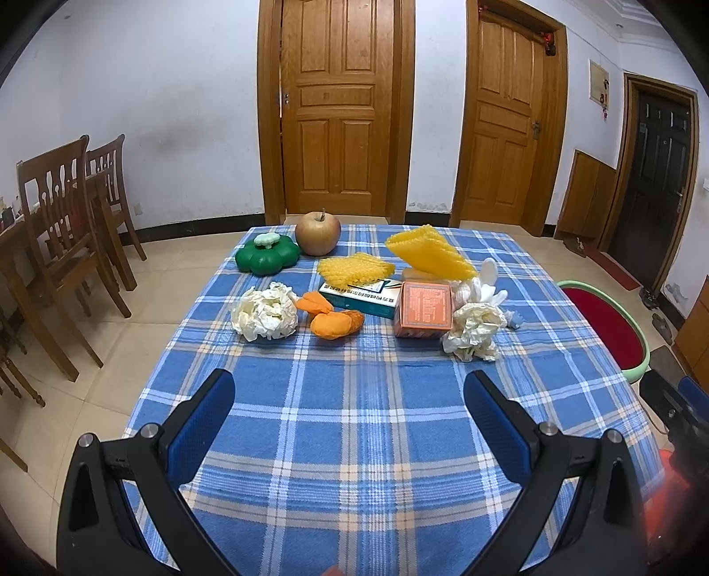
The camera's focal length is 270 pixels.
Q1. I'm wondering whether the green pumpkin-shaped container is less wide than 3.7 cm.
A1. nope

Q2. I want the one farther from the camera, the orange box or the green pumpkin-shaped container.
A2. My answer is the green pumpkin-shaped container.

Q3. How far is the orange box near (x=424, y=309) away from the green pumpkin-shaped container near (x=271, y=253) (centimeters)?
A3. Somewhere around 22.8 cm.

